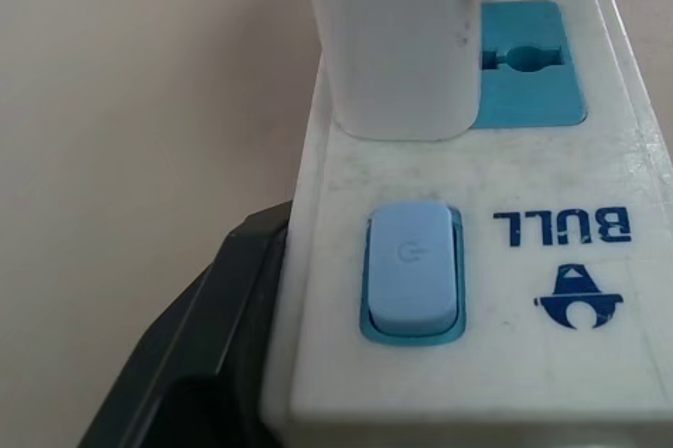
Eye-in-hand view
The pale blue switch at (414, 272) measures 1.1 cm across.
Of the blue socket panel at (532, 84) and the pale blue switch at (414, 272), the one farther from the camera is the blue socket panel.
